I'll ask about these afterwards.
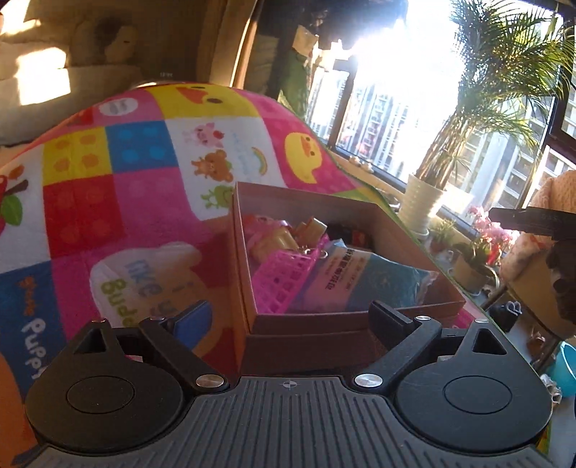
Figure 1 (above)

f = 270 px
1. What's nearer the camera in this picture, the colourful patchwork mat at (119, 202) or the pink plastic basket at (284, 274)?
pink plastic basket
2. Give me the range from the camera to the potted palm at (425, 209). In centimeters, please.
166.9
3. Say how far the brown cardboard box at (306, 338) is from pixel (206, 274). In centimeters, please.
13.7
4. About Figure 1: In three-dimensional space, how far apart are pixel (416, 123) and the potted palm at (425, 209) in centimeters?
98.0
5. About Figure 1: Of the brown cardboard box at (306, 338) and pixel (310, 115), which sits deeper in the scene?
pixel (310, 115)
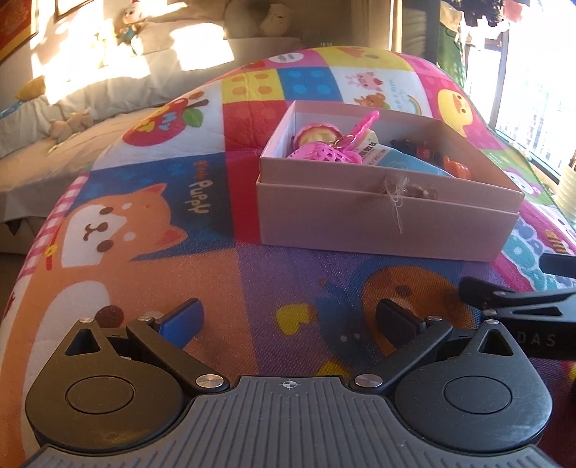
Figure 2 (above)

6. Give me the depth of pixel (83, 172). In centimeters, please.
30.0
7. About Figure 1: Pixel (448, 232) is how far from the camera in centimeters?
164.9
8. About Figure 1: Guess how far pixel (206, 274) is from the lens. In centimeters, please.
26.0
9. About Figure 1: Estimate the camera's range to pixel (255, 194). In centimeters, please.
31.4
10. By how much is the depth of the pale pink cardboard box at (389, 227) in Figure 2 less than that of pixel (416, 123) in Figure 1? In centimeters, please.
193.5
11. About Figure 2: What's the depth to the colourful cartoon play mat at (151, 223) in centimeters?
22.0
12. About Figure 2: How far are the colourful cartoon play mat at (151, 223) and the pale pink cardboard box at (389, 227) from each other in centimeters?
19.6
